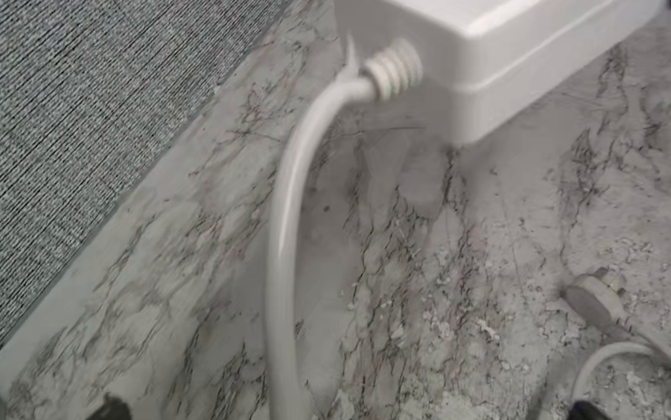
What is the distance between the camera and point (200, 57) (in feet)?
2.088

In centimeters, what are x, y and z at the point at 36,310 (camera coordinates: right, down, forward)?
(-33.0, 10.2, 49.4)

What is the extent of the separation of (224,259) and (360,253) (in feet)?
0.471

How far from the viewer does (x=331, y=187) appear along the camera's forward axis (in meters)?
0.458

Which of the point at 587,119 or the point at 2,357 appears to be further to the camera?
the point at 2,357

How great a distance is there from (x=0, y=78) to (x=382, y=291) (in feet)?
1.472

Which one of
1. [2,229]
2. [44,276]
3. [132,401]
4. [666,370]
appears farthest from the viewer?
[44,276]

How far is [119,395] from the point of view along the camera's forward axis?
0.404 metres

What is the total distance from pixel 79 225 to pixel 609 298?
1.858 feet

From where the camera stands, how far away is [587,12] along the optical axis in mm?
111

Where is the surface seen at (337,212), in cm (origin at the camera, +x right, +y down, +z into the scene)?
(0.2, 0.1, 43.7)

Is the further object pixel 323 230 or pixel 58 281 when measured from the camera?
pixel 58 281

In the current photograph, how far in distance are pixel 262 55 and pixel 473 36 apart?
1.918 ft

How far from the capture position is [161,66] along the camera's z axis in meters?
0.593

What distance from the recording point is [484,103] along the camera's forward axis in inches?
4.21

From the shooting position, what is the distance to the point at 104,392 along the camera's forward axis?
0.410m

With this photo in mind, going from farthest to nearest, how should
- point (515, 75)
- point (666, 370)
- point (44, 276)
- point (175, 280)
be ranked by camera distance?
point (44, 276)
point (175, 280)
point (666, 370)
point (515, 75)

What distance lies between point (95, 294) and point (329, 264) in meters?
0.265

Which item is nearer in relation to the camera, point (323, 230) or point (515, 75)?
point (515, 75)

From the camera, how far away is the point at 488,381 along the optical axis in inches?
12.50

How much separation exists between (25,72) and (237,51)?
299 millimetres

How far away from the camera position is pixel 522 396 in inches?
12.04

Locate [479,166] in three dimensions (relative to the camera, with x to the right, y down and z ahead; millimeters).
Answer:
(137, -40, 414)
